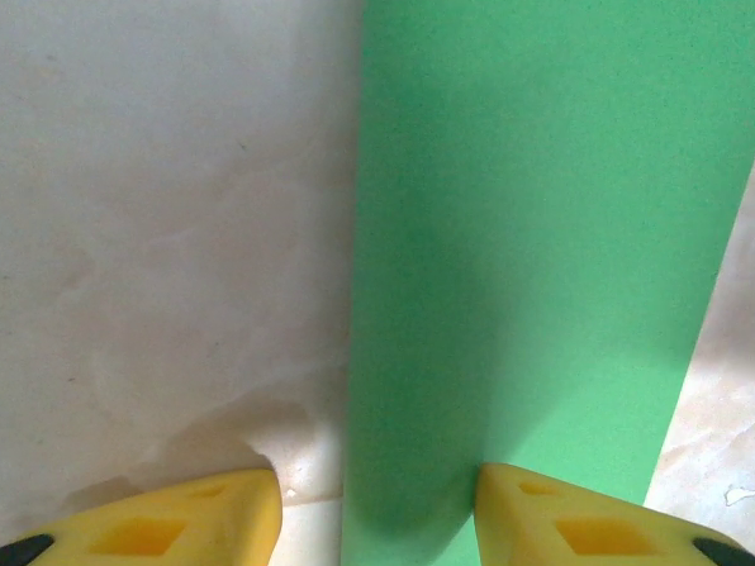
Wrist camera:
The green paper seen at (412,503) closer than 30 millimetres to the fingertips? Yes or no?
Yes.
